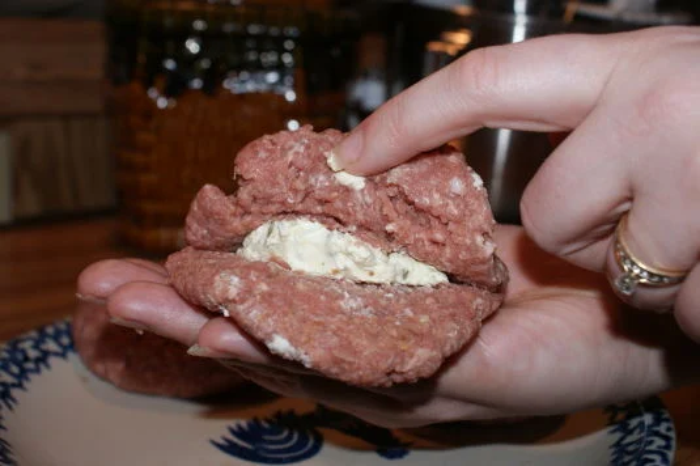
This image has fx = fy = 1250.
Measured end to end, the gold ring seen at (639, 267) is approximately 0.8 in.
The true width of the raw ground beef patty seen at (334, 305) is 3.6 in.
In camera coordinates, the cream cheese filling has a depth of 14.3 in.
